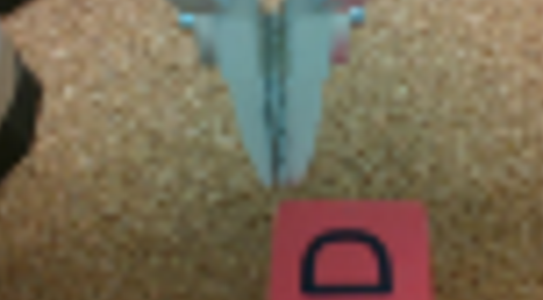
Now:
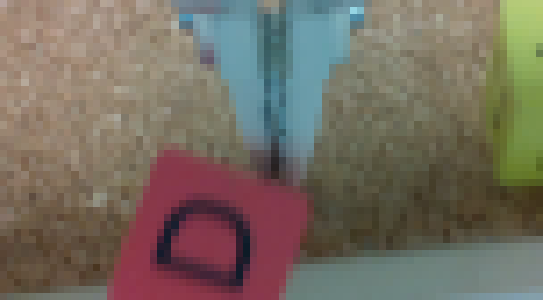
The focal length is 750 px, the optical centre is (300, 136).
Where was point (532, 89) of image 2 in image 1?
out of view
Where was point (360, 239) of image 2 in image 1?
out of view
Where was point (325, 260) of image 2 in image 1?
out of view
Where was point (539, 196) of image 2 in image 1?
out of view
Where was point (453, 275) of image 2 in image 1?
out of view
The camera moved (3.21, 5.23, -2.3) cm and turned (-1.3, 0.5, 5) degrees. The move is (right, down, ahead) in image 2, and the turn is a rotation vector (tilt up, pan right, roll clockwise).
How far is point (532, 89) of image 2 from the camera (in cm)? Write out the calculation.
Same point in image 1: out of view, so can't triangulate
Depth ≈ 17.1 cm
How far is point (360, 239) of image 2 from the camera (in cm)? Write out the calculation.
Same point in image 1: out of view, so can't triangulate
Depth ≈ 19.3 cm
